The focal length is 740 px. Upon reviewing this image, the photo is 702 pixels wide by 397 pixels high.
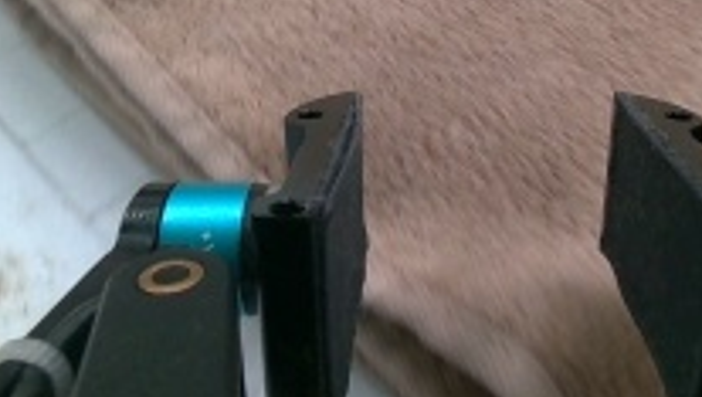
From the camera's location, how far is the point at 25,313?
0.141 m

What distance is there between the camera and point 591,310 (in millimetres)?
116

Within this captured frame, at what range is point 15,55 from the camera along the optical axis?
6.60 inches

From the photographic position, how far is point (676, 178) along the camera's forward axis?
8.1 cm

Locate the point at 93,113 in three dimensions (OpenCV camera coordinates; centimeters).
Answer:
(-5.4, -1.8, 16.1)

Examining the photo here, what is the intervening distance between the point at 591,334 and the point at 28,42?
5.30 inches

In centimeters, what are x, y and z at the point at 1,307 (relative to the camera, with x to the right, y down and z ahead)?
(-6.2, 1.9, 14.1)

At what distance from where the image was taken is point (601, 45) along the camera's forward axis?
164mm

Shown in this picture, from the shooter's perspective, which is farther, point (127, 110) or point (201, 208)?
point (127, 110)

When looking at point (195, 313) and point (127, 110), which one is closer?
point (195, 313)

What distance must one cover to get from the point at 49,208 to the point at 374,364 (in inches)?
2.98

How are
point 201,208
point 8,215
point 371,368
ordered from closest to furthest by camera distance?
point 201,208 < point 371,368 < point 8,215

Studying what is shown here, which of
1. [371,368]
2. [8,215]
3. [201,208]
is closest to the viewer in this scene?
[201,208]

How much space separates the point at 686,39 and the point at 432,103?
6.6 centimetres

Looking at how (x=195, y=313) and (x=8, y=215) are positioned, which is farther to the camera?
(x=8, y=215)

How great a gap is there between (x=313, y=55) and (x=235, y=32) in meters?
0.018

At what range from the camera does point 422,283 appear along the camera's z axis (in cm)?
11.9

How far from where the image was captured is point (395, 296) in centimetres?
11.4

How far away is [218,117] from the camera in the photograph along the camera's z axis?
14.2 cm

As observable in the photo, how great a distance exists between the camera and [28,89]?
0.164 meters

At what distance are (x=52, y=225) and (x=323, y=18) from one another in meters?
0.071

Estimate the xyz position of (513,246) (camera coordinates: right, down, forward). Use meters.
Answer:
(0.029, 0.008, 0.129)
